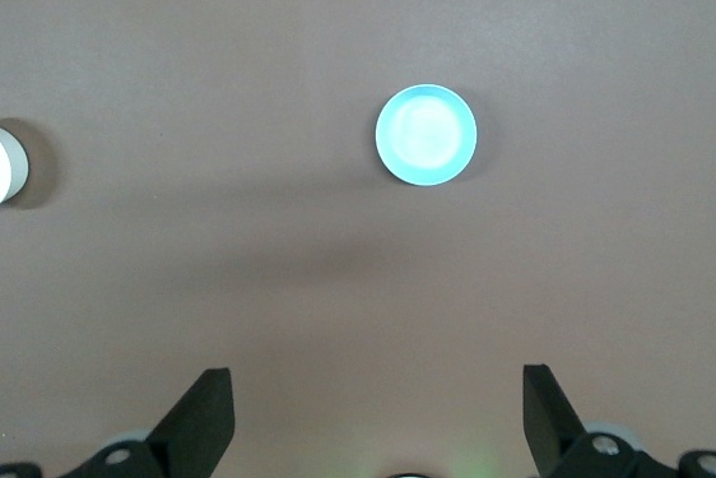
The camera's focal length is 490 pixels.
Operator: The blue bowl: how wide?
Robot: about 0.123m
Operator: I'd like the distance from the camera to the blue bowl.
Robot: about 0.609m
